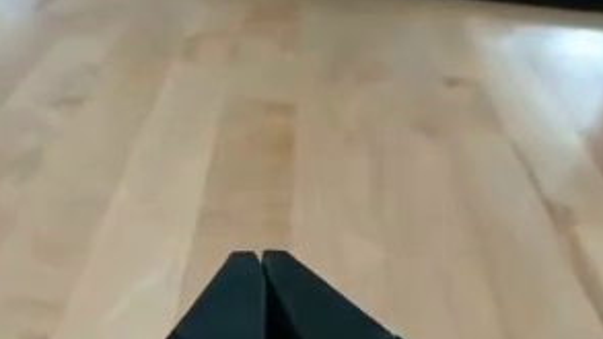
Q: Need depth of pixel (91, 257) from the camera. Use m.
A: 0.301m
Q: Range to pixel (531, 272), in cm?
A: 34.1cm
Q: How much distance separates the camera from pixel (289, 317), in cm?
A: 8.2cm
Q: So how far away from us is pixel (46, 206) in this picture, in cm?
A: 33.0cm
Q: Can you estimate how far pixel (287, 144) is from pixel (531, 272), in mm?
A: 154mm
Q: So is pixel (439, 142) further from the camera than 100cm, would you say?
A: no
